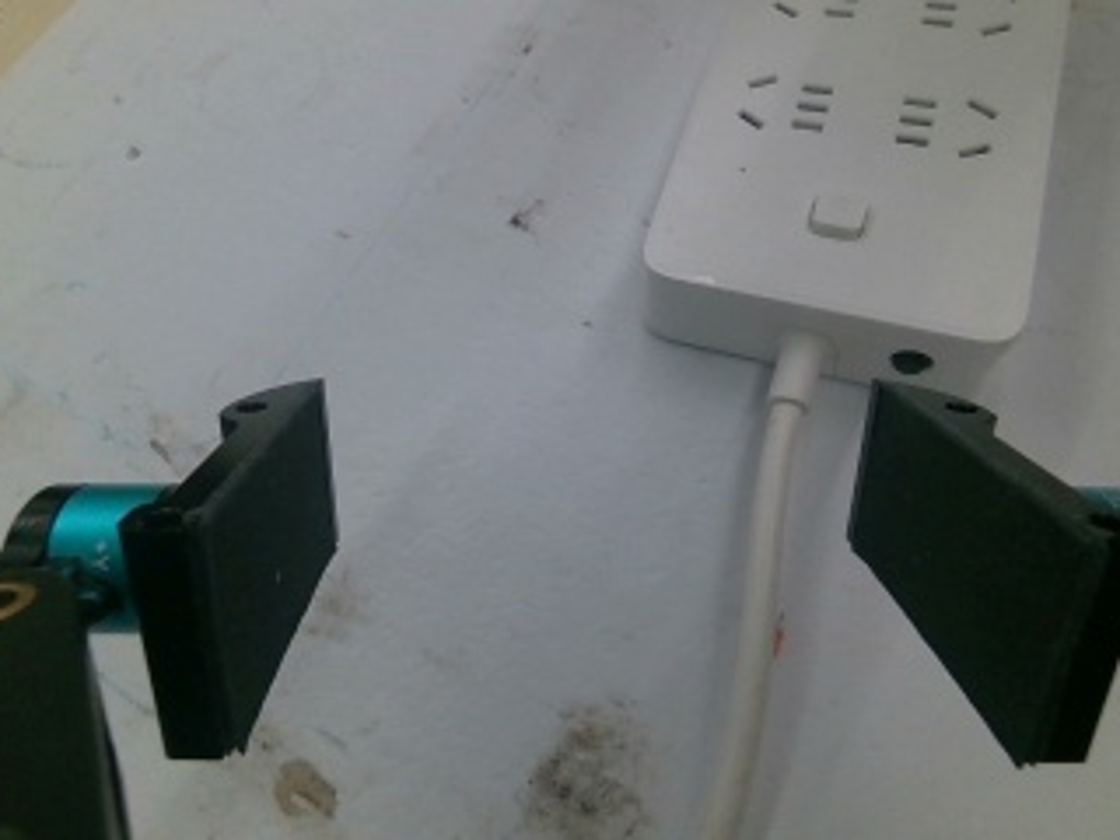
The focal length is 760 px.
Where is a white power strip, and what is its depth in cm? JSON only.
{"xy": [848, 229], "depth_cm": 17.7}
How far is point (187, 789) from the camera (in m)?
0.180
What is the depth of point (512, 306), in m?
0.222
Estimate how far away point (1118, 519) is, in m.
0.069
